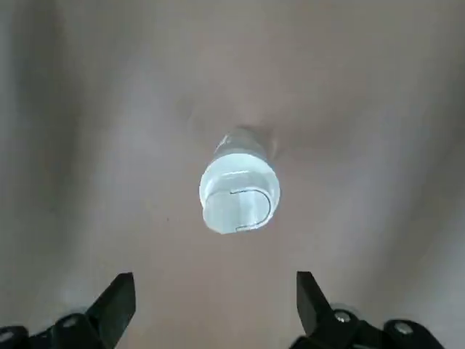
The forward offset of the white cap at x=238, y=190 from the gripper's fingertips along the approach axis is 2.7 centimeters.
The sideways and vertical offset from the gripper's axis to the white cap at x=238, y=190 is 1.2 centimeters right and 4.3 centimeters up.
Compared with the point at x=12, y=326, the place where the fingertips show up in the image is higher.
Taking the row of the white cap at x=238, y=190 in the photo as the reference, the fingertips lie below it.
